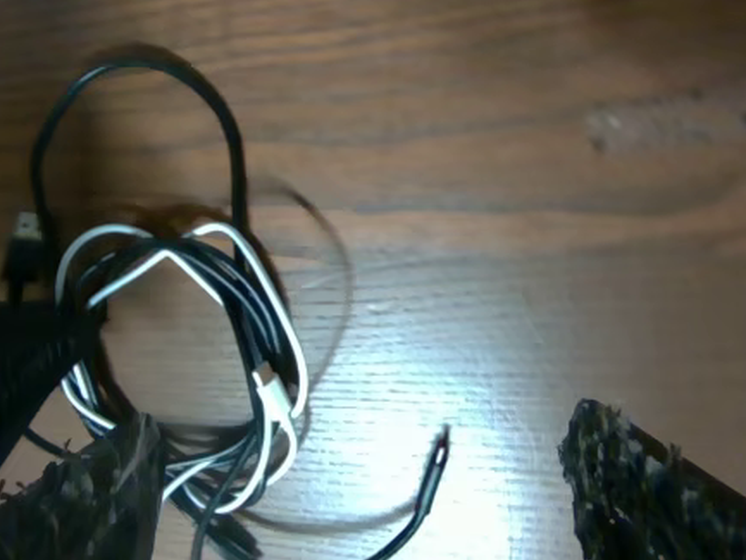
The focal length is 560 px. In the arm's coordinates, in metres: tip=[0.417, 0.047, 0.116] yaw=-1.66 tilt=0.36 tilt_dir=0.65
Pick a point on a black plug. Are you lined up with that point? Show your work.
Black plug: at (21, 267)
Spot straight below the gripper: (433, 302)
Error right in the picture ≈ -0.193 m
Error up in the picture ≈ 0.005 m
Picture right, in the arm's axes = (cos(yaw), sin(yaw)) = (cos(-1.66), sin(-1.66)) = (-0.089, -0.996)
Picture up, in the arm's axes = (-sin(yaw), cos(yaw)) = (0.996, -0.089)
Move = error right · picture right + error up · picture up = -0.193 · (-0.089, -0.996) + 0.005 · (0.996, -0.089) = (0.022, 0.192) m
Target = tip + move = (0.417, 0.047) + (0.022, 0.192) = (0.439, 0.239) m
Distance to move = √(0.022² + 0.192²) = 0.193 m
Lined up (within 0.02 m)? 0.193 ≥ 0.02, so no
